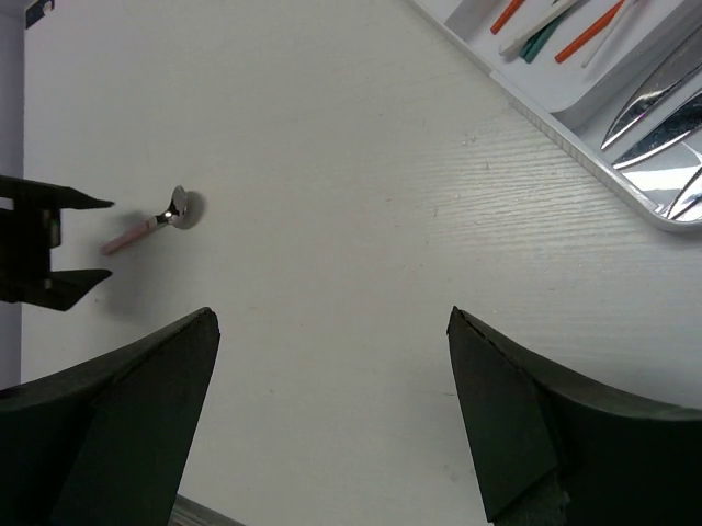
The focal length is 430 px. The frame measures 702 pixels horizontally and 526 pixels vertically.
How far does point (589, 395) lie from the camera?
0.08 metres

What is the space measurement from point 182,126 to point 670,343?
481 mm

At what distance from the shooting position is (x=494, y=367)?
0.10 meters

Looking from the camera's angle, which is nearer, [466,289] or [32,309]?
[466,289]

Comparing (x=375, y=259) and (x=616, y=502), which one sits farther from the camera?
(x=375, y=259)

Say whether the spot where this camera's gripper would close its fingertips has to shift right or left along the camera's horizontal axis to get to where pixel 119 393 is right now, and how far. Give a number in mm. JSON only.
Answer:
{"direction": "left", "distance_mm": 41}

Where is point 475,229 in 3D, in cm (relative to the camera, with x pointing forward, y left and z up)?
(29.4, -8.5, 2.7)

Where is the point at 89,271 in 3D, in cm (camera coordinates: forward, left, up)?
(49.1, 30.2, -0.2)

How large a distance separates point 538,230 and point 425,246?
0.08 meters

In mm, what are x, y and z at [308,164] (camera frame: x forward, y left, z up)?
(376, 37, 92)

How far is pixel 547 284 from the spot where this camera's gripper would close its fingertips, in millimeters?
175

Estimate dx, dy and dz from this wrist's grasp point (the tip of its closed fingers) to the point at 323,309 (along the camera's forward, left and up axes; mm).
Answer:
(214, 17, -17)

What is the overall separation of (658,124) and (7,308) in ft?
3.03

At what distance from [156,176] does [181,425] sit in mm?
452

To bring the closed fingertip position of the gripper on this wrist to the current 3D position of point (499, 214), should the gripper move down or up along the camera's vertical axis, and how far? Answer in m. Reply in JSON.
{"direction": "up", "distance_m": 0.053}

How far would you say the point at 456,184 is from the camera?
0.30 m

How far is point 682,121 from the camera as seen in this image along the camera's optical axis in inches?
8.92

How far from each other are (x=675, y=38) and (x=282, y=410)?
1.238 ft

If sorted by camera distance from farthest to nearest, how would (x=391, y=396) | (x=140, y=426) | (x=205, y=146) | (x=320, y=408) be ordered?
(x=205, y=146), (x=320, y=408), (x=391, y=396), (x=140, y=426)

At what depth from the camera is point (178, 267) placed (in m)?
0.47

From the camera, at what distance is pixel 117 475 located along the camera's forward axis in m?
0.09

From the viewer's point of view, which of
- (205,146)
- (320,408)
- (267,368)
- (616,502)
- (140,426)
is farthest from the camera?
(205,146)

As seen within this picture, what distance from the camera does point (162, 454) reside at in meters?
0.11

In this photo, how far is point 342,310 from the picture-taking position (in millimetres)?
352

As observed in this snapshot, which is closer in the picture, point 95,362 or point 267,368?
point 95,362

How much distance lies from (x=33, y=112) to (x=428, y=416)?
79.4cm

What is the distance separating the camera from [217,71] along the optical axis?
0.45m
